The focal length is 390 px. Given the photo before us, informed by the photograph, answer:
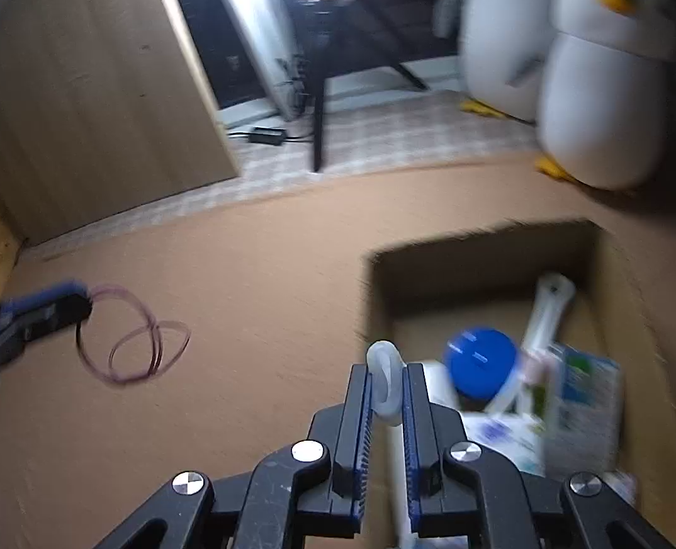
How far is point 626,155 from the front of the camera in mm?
246

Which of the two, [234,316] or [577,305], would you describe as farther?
[234,316]

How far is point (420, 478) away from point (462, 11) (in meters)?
0.455

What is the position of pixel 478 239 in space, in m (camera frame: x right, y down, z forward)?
(0.094, -0.024, 0.248)

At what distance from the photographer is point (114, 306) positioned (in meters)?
0.431

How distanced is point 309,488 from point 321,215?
13.29 inches

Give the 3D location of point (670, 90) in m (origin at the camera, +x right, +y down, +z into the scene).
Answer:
(0.261, -0.152, 0.198)

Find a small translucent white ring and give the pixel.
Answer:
(384, 383)

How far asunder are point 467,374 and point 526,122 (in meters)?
0.313

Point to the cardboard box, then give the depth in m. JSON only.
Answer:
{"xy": [629, 279], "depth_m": 0.191}

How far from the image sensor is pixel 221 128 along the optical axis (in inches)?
17.60

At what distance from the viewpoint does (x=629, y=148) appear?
0.240 meters

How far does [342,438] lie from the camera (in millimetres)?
86

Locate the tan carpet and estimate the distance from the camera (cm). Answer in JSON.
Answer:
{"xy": [257, 279], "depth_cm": 37.3}

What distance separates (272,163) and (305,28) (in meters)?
0.176

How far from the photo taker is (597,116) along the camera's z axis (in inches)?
9.32

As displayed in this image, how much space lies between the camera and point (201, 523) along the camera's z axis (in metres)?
0.059

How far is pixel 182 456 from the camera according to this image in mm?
294

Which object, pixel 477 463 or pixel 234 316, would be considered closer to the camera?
pixel 477 463

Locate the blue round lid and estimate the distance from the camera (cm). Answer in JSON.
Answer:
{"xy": [479, 352], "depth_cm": 24.4}

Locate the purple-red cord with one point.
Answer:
(138, 339)

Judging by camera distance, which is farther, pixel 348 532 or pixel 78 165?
pixel 78 165
